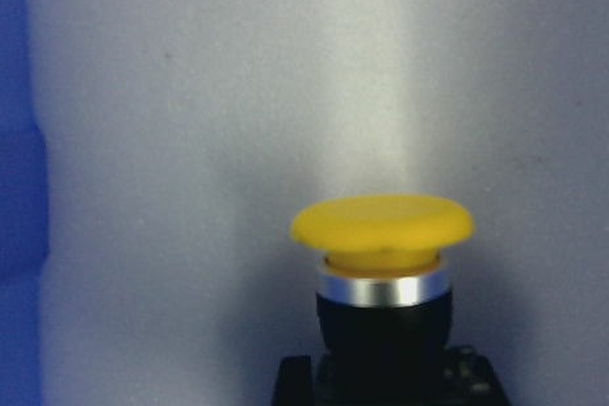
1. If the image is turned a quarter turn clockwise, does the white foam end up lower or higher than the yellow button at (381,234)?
higher
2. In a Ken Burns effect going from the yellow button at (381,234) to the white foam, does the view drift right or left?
left
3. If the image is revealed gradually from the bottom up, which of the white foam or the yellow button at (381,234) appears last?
the white foam
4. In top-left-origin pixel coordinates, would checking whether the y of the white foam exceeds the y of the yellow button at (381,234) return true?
no
